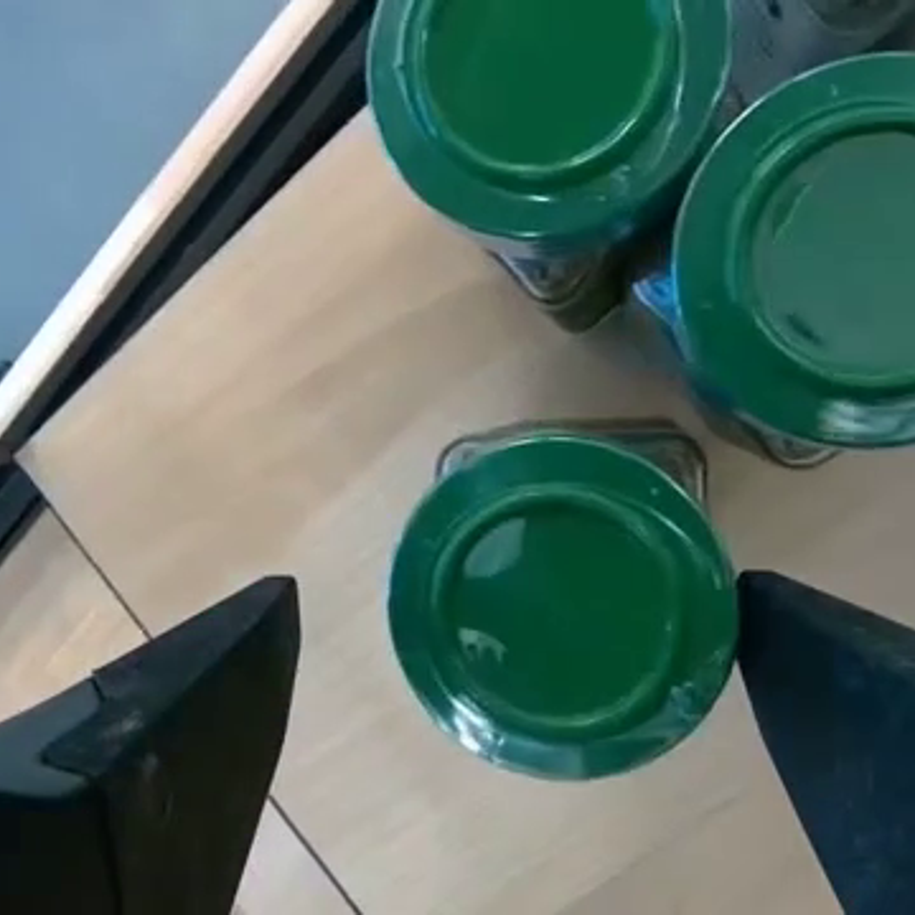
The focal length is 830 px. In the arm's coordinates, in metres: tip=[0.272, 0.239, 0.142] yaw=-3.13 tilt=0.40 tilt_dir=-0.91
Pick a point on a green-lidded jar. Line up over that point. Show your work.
Green-lidded jar: pixel (542, 100)
Where the gripper would land: (509, 607)
Error right in the picture ≈ 0.006 m
Error up in the picture ≈ 0.062 m
Picture right, in the arm's axes = (cos(yaw), sin(yaw)) = (cos(-3.13), sin(-3.13)) = (-1.000, -0.012)
Picture up, in the arm's axes = (-sin(yaw), cos(yaw)) = (0.012, -1.000)
Move = error right * picture right + error up * picture up = 0.006 * (-1.000, -0.012) + 0.062 * (0.012, -1.000) = (-0.005, -0.062) m
New position = tip + move = (0.272, 0.239) + (-0.005, -0.062) = (0.267, 0.177) m
Length of the move = sqrt((-0.005)^2 + (-0.062)^2) = 0.062 m
Lined up before the move (within 0.02 m)? 0.062 >= 0.02, so no
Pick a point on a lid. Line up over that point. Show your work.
Lid: pixel (560, 593)
Where the gripper would land: (509, 607)
Error right in the picture ≈ 0.008 m
Error up in the picture ≈ 0.005 m
Picture right, in the arm's axes = (cos(yaw), sin(yaw)) = (cos(-3.13), sin(-3.13)) = (-1.000, -0.012)
Picture up, in the arm's axes = (-sin(yaw), cos(yaw)) = (0.012, -1.000)
Move = error right * picture right + error up * picture up = 0.008 * (-1.000, -0.012) + 0.005 * (0.012, -1.000) = (-0.008, -0.005) m
New position = tip + move = (0.272, 0.239) + (-0.008, -0.005) = (0.264, 0.234) m
Length of the move = sqrt((-0.008)^2 + (-0.005)^2) = 0.009 m
Lined up before the move (within 0.02 m)? 0.009 < 0.02, so yes
